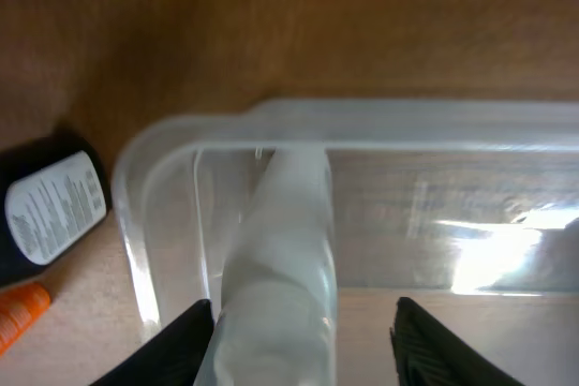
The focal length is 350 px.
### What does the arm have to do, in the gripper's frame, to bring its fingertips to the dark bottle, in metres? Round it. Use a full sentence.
The gripper-frame move from the fingertips to the dark bottle is 0.11 m left, 0.01 m up and 0.05 m forward.

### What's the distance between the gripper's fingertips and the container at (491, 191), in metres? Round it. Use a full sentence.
Right now, the container at (491, 191) is 0.14 m from the gripper tips.

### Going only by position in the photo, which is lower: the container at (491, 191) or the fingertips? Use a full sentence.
In the photo, the fingertips appear lower than the container at (491, 191).

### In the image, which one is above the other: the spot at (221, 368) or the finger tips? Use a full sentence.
The finger tips appear above the spot at (221, 368) in the image.

